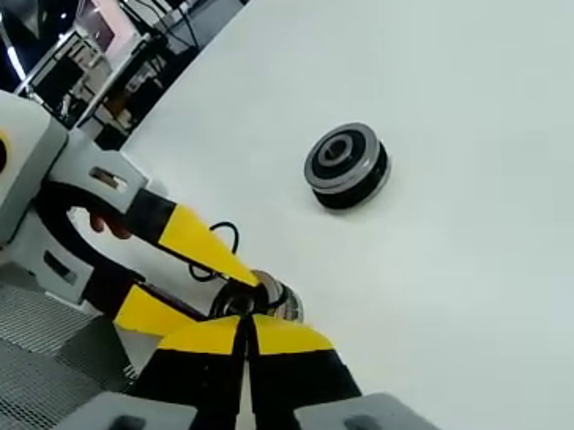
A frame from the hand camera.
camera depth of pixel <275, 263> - 17.2 cm
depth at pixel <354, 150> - 15.1 cm
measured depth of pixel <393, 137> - 16.8 cm
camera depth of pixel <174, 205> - 13.9 cm
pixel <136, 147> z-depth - 51.0 cm
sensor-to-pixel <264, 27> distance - 45.2 cm
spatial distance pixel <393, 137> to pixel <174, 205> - 11.5 cm
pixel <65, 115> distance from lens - 337.5 cm
